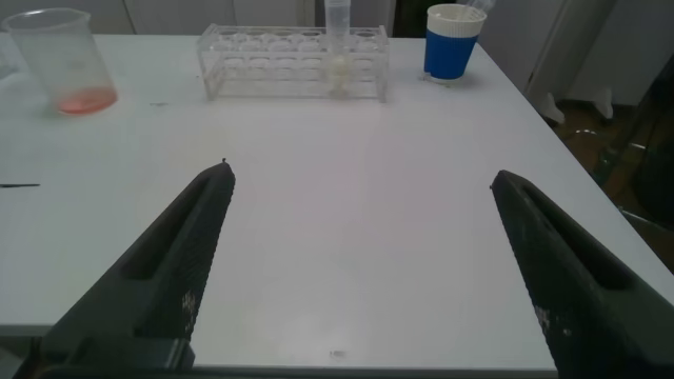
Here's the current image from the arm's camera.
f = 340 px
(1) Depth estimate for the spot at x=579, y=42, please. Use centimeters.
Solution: 153.1 cm
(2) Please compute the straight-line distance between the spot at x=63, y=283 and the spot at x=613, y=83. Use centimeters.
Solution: 224.9 cm
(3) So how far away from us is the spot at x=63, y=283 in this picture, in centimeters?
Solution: 25.1 cm
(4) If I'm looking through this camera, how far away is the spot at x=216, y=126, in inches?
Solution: 16.1 in
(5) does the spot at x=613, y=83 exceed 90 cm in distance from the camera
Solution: Yes
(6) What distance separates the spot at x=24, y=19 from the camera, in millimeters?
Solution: 386 mm
